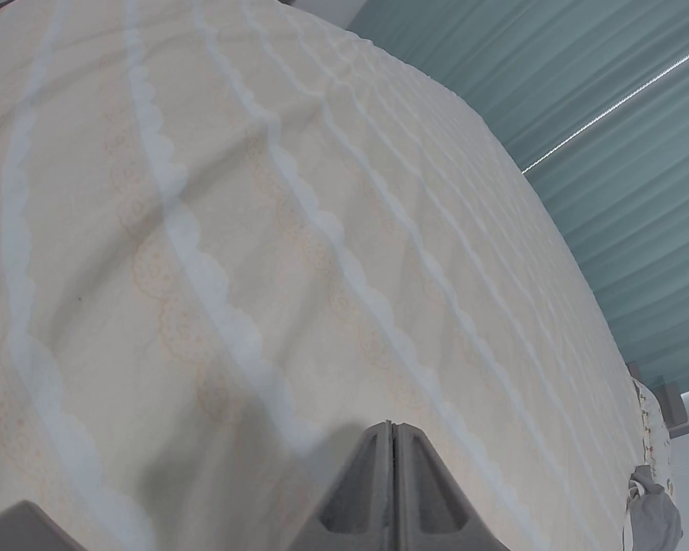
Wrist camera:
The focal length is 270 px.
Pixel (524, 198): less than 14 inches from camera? no
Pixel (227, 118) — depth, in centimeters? Depth: 16.2 centimeters.
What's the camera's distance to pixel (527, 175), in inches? It's 46.2 inches away.
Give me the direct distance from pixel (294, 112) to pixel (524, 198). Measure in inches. About 27.5 inches, straight-line.
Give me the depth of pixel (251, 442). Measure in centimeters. Around 9.1 centimeters.
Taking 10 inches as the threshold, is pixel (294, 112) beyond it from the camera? no
